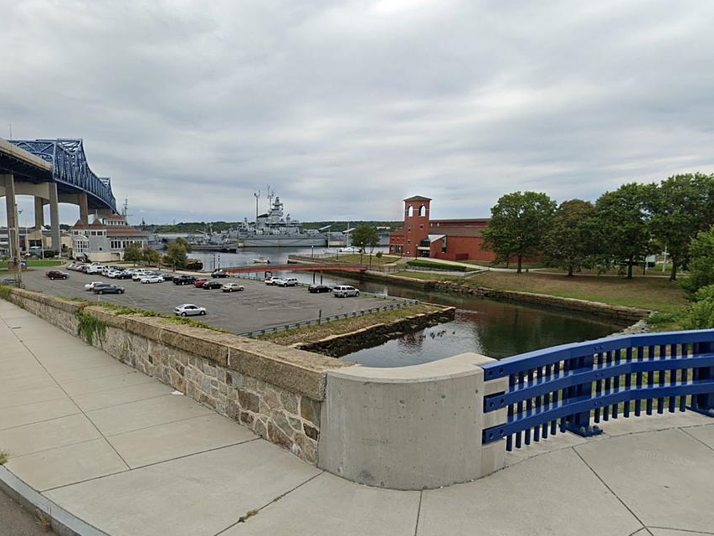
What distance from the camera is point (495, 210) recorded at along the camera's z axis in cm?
6675

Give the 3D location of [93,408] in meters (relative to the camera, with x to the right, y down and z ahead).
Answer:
(-3.66, 1.95, 5.76)

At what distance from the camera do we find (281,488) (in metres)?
3.65

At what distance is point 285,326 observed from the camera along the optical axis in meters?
28.3

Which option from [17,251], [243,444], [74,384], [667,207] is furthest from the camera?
[667,207]

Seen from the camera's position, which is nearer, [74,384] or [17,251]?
[74,384]

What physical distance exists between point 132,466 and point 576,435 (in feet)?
14.6

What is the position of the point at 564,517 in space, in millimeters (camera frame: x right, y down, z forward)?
(1493, 1805, 3153)

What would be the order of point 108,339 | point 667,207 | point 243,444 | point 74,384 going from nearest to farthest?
point 243,444 → point 74,384 → point 108,339 → point 667,207

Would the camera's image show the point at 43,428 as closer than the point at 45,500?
No

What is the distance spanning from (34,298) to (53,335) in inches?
256

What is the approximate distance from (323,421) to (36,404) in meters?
4.84

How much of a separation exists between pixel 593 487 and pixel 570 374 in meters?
1.09

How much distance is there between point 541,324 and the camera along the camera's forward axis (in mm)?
38637

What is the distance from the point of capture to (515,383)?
4.12m

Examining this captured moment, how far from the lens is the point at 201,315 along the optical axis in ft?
98.2

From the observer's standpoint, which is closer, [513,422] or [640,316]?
[513,422]

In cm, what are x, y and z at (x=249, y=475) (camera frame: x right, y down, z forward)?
(-99, 191, 390)

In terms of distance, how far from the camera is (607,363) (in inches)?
182

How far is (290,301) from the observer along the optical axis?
130 feet

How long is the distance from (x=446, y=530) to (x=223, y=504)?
5.76ft

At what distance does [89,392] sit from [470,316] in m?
38.4

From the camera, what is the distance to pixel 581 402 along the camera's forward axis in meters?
4.42
